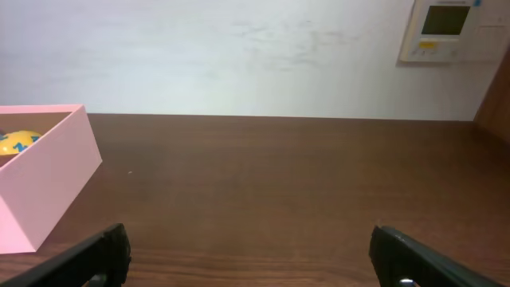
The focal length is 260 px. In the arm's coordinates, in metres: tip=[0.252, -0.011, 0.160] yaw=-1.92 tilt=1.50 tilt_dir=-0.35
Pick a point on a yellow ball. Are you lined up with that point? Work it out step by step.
Yellow ball: at (17, 140)
Going straight down, the gripper lands: below the picture
Offset right in the picture ≈ -0.332 m
Offset up in the picture ≈ 0.252 m
Picture right, in the arm's axes = (cos(yaw), sin(yaw)) = (cos(-1.92), sin(-1.92)) = (-0.342, -0.940)
Picture up, in the arm's axes = (-sin(yaw), cos(yaw)) = (0.940, -0.342)
Move = offset right · picture right + offset up · picture up = -0.332 · (-0.342, -0.940) + 0.252 · (0.940, -0.342) = (0.350, 0.226) m
New position = tip + move = (0.252, -0.011) + (0.350, 0.226) = (0.602, 0.215) m
Length of the move = √(0.350² + 0.226²) = 0.417 m
Lined up (within 0.02 m)? 0.417 ≥ 0.02, so no
